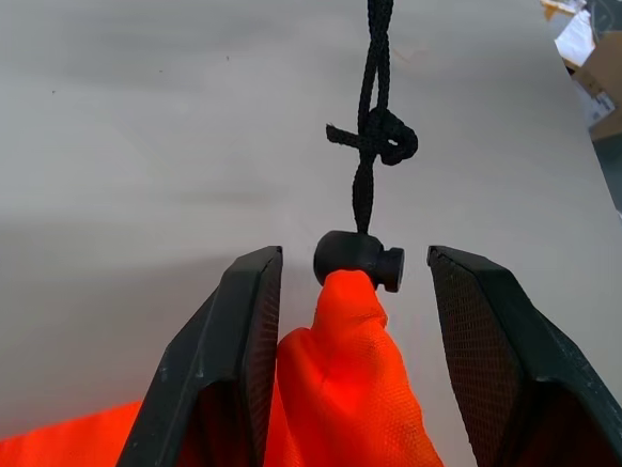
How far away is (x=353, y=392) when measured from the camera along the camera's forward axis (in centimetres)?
8.2

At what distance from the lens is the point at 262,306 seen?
85 mm

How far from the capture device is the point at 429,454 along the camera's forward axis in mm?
71

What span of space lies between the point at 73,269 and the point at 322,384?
0.263 ft

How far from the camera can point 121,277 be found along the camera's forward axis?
0.123 meters

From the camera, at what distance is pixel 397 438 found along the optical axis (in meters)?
0.074

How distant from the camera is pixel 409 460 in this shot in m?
0.071

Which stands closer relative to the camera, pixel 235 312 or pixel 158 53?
pixel 235 312

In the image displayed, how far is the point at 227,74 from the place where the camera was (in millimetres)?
174

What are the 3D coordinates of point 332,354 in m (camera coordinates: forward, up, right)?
(0.088, -0.025, 0.005)

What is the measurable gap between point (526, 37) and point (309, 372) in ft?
0.847

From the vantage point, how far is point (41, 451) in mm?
98

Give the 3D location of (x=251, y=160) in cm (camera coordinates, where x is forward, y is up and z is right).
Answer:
(15.4, 2.6, -2.1)

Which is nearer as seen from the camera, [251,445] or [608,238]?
[251,445]

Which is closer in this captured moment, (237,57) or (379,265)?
(379,265)

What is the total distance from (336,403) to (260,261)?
3.7 centimetres

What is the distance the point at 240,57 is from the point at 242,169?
0.200 feet

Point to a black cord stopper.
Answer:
[357,260]
